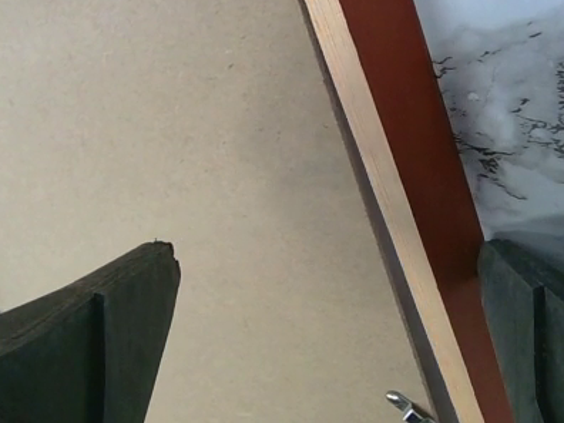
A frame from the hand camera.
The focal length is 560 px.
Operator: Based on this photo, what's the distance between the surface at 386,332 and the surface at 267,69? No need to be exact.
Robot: Best guess: 94 millimetres.
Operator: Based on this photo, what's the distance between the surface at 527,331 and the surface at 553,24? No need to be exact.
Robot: Best guess: 60 millimetres.
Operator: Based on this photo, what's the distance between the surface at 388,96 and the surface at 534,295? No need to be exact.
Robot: Best guess: 54 millimetres.
